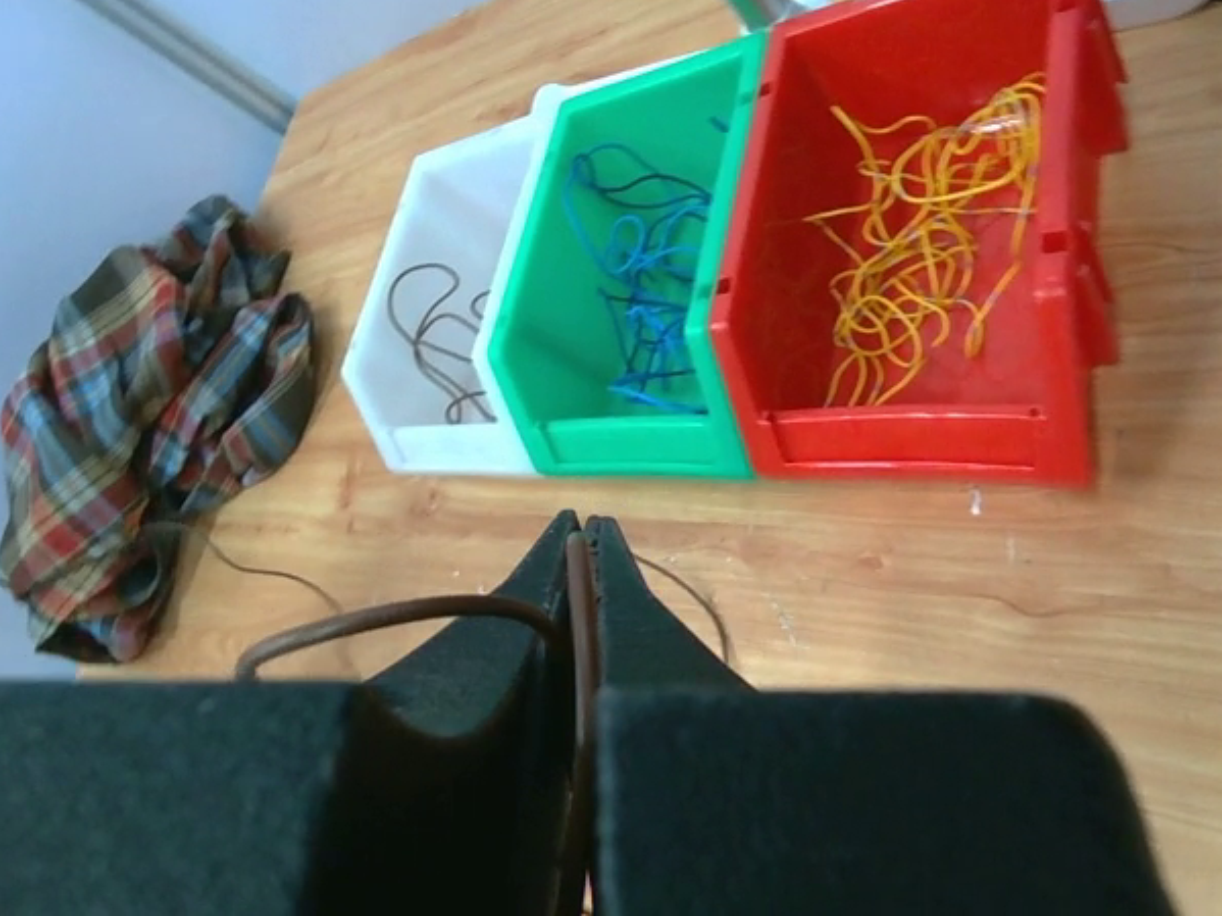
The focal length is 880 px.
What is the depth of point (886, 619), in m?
0.32
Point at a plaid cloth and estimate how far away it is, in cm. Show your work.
Position in the image: (158, 404)
Opposite edges: (14, 592), (272, 250)
Apparent size = √((272 - 14)² + (592 - 250)²) = 428 px
Physical size ≈ 33.5 cm
Distance from the camera = focal length · physical size / apparent size = 880 · 33.5 / 428 = 68.9 cm
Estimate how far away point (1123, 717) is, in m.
0.26
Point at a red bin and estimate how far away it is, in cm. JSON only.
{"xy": [908, 49], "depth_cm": 34.1}
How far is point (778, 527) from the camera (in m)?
0.36
